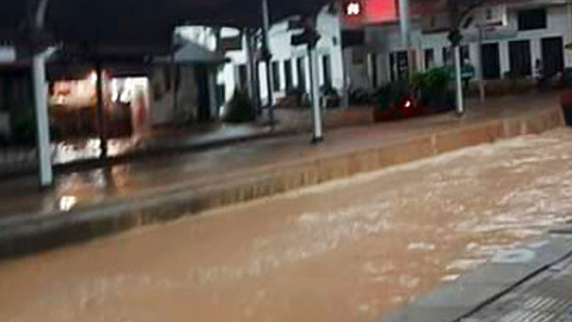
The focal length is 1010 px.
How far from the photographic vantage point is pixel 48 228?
30.4 ft

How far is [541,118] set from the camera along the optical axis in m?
20.3

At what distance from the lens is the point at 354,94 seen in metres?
34.3

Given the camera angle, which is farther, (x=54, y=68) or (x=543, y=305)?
(x=54, y=68)

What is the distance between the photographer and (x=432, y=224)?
926cm

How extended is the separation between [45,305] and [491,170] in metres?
7.93

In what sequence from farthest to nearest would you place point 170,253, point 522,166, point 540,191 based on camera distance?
point 522,166 > point 540,191 > point 170,253

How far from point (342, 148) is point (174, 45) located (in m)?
9.92

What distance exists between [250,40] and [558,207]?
1628 centimetres

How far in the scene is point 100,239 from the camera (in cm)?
977

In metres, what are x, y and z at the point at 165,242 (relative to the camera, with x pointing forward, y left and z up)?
(9.44, 1.12, -0.75)

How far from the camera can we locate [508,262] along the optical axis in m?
6.21

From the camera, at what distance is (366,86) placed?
38.1 meters

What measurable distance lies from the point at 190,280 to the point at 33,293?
1.17 metres

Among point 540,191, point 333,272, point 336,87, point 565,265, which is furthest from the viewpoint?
point 336,87

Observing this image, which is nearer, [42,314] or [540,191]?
[42,314]

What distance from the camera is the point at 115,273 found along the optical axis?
807cm

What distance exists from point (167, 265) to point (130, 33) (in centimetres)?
1322

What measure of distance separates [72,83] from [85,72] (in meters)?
2.69

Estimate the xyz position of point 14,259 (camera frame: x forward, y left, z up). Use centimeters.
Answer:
(890, 235, -85)

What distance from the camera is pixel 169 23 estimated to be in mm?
21541

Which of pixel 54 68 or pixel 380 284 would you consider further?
pixel 54 68

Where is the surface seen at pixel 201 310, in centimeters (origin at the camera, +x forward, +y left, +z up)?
(638, 53, -93)
